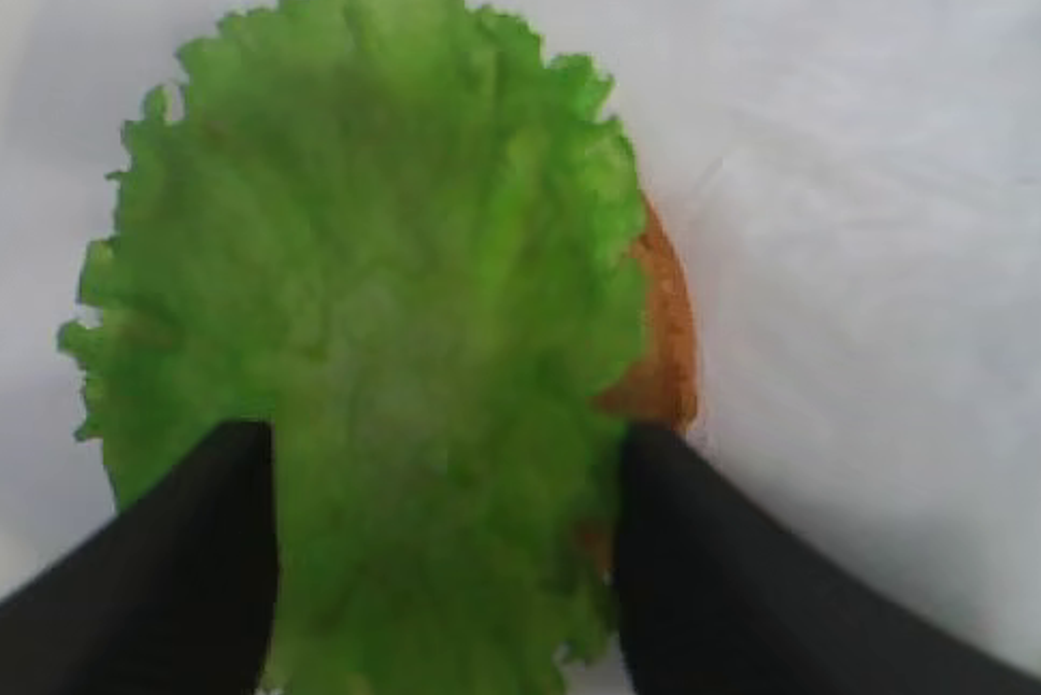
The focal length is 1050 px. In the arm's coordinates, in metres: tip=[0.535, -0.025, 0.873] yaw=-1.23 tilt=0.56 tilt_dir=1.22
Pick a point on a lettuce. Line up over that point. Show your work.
Lettuce: pixel (371, 358)
Spot straight below the gripper: (531, 435)
Offset right in the picture ≈ -0.025 m
Offset up in the picture ≈ 0.009 m
Picture right, in the arm's axes = (cos(yaw), sin(yaw)) = (cos(-1.23), sin(-1.23)) = (0.334, -0.942)
Picture up, in the arm's axes = (-sin(yaw), cos(yaw)) = (0.942, 0.334)
Move = offset right × picture right + offset up × picture up = -0.025 × (0.334, -0.942) + 0.009 × (0.942, 0.334) = (0.000, 0.027) m
Target = tip + move = (0.535, -0.025) + (0.000, 0.027) = (0.535, 0.002) m
Distance to move = √(0.000² + 0.027²) = 0.027 m
Already lined up (within 0.02 m)? 0.027 ≥ 0.02, so no
